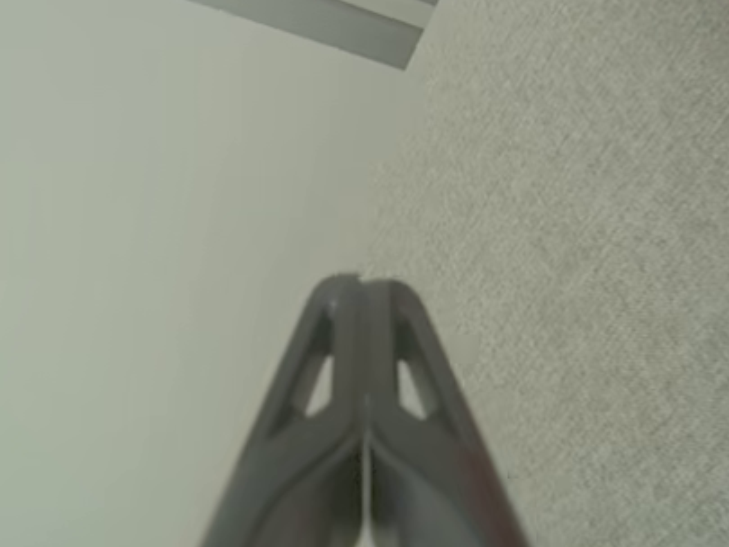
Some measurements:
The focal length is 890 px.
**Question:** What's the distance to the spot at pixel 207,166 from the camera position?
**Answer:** In camera coordinates, the spot at pixel 207,166 has a depth of 31.8 inches.

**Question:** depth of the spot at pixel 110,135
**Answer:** From where the picture was taken, the spot at pixel 110,135 is about 30.5 inches away.

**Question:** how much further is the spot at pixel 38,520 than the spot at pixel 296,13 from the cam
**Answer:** Depth-wise, the spot at pixel 38,520 exceeds the spot at pixel 296,13 by 14.1 inches.

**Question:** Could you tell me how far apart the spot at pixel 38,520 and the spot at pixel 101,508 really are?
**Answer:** The 3D distance between the spot at pixel 38,520 and the spot at pixel 101,508 comes to 3.2 inches.

